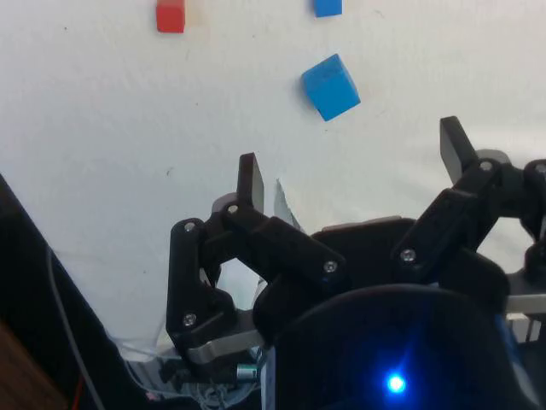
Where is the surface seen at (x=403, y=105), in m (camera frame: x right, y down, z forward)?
(0.168, -0.142, 0.683)

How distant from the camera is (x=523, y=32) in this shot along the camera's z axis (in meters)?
0.628

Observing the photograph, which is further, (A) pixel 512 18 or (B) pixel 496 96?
(B) pixel 496 96

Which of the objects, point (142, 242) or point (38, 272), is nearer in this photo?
point (142, 242)

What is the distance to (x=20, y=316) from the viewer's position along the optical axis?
175.4 centimetres

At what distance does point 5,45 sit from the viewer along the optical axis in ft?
1.969

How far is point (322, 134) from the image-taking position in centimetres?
70.4

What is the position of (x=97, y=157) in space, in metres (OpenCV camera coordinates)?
(-0.240, -0.077, 0.706)

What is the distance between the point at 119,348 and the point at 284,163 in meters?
0.513

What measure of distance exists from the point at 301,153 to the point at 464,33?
0.818ft

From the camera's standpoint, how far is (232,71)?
0.637m

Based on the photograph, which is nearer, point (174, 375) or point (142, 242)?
point (142, 242)

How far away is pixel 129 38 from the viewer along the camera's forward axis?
0.603m

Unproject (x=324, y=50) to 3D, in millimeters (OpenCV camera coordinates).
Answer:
(60, -197, 628)

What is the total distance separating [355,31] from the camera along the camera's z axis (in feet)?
2.017

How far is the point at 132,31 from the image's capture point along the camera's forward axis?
598 mm

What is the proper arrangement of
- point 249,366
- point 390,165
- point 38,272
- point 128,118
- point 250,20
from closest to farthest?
point 250,20, point 128,118, point 390,165, point 249,366, point 38,272

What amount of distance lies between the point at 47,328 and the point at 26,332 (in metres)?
0.074

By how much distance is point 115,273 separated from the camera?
0.854 metres

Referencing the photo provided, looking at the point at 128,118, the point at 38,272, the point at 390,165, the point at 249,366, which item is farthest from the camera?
the point at 38,272

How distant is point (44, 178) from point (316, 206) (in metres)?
0.389

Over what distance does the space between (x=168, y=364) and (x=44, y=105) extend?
57.9 cm

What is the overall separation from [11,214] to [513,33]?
1374mm
